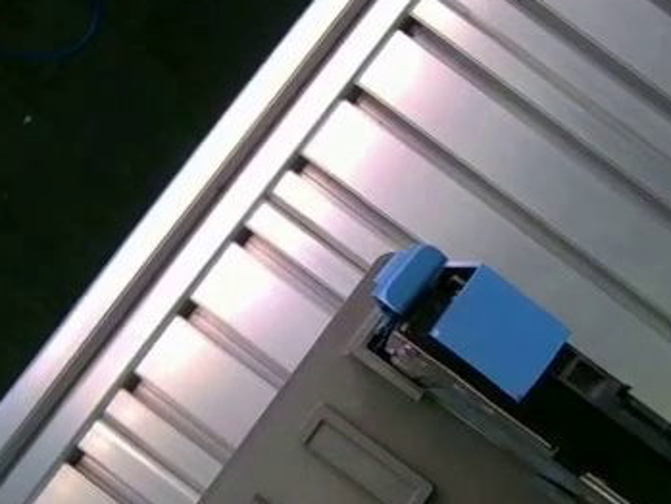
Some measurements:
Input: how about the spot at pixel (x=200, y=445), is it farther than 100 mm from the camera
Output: Yep.
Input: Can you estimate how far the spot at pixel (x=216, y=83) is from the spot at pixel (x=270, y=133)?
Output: 877 mm.
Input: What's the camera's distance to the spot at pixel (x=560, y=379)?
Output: 171 mm.
